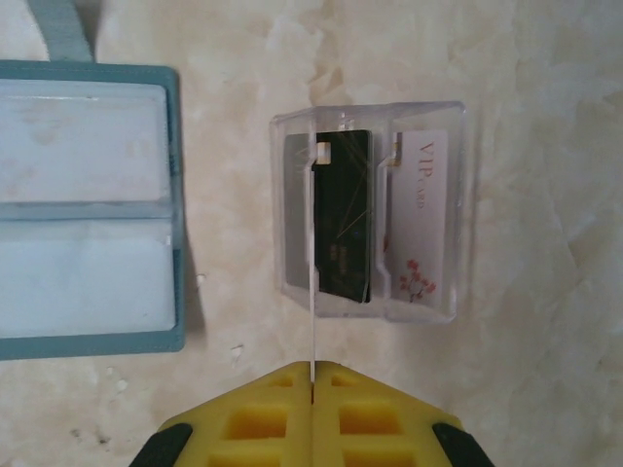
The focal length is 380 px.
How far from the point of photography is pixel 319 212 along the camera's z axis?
0.20 meters

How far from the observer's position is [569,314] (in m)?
0.27

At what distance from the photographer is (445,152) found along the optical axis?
0.564 feet

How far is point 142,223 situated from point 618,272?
1.034 ft

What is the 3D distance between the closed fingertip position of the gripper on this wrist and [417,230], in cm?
11.2

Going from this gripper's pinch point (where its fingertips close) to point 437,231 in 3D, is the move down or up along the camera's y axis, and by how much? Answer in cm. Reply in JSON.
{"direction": "up", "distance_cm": 3.8}

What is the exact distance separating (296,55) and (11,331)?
21.3 centimetres

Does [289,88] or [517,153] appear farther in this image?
[517,153]

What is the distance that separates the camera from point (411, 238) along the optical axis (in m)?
0.19

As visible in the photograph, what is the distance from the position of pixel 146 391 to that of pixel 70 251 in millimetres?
98

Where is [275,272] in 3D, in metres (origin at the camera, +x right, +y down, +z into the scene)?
(-0.022, 0.022, 0.235)

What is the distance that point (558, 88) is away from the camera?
0.774 feet

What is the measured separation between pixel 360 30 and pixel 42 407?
29.3 cm

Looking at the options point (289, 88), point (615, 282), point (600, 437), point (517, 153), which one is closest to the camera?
point (289, 88)

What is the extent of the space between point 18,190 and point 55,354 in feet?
0.30

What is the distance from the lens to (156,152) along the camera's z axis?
205 mm

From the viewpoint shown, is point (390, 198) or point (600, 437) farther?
point (600, 437)

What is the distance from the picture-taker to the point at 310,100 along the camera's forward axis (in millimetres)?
219

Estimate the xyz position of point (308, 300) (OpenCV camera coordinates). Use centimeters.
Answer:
(-0.2, 3.8, 23.2)

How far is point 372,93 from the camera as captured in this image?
0.22 meters

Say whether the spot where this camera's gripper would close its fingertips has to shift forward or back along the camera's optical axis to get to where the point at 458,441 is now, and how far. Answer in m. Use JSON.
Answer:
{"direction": "back", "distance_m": 0.035}

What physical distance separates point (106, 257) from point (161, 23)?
12.9 cm

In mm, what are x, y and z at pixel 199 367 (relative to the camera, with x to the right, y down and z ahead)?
(-71, 81, 239)

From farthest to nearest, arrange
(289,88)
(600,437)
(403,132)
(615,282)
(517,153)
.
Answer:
(600,437) → (615,282) → (517,153) → (289,88) → (403,132)

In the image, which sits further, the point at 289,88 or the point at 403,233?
the point at 289,88

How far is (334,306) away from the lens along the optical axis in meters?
0.20

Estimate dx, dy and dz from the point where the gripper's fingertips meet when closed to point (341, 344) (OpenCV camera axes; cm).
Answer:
(1.9, 3.4, 15.5)
